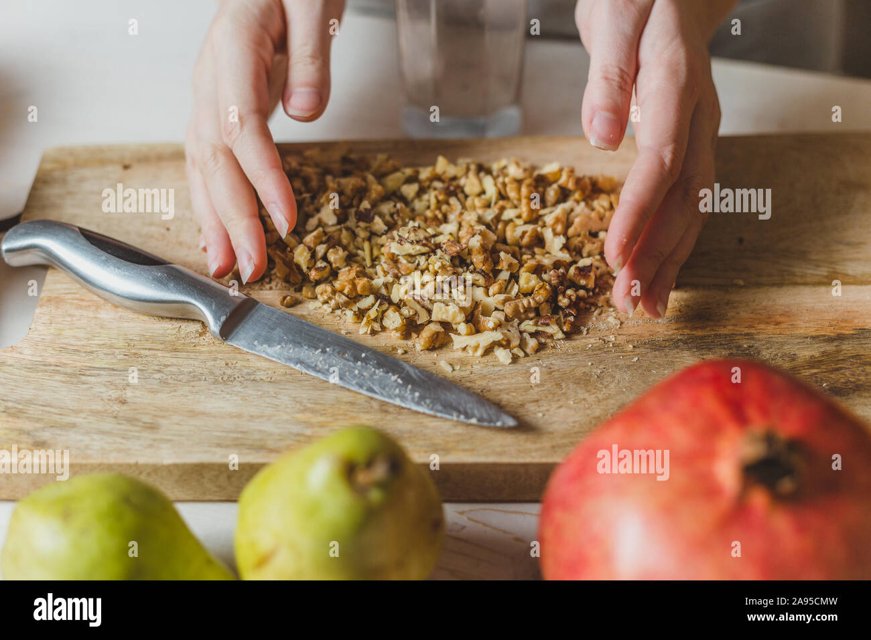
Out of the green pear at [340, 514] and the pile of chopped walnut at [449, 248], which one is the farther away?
pile of chopped walnut
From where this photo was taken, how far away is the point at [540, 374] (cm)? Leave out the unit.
51
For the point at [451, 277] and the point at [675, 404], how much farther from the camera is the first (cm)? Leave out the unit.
15
